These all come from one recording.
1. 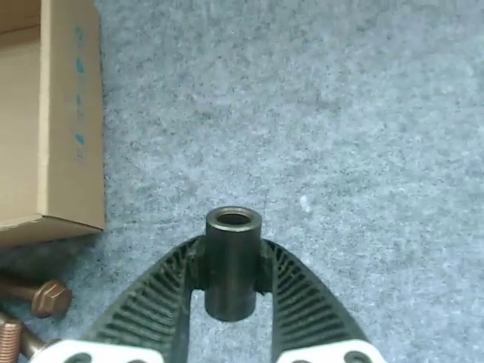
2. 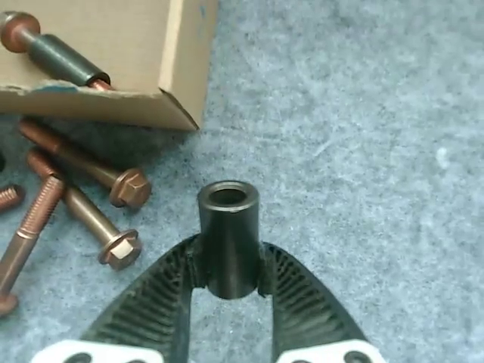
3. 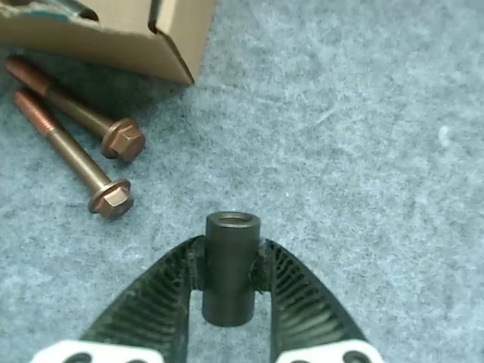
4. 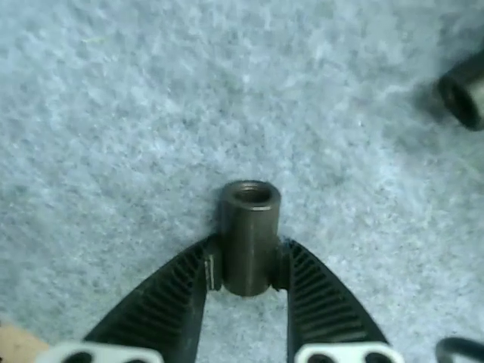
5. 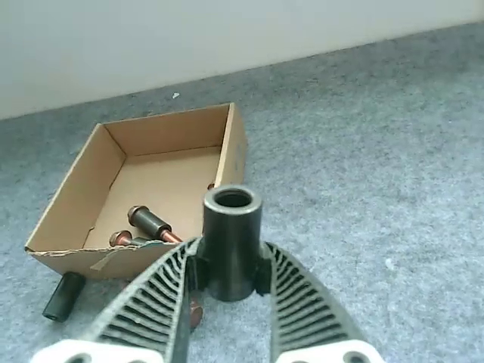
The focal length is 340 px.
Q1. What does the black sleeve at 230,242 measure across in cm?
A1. 1.8 centimeters.

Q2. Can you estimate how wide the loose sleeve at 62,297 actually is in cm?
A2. 1.8 centimeters.

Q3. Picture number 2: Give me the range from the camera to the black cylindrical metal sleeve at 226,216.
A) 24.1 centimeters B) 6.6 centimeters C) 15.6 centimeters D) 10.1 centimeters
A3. D)

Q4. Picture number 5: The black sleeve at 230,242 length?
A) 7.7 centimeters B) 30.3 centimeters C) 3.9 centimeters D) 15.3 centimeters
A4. C)

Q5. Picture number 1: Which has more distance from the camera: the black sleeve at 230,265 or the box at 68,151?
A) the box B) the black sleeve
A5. A)

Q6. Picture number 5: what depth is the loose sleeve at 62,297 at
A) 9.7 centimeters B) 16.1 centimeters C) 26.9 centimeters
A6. C)

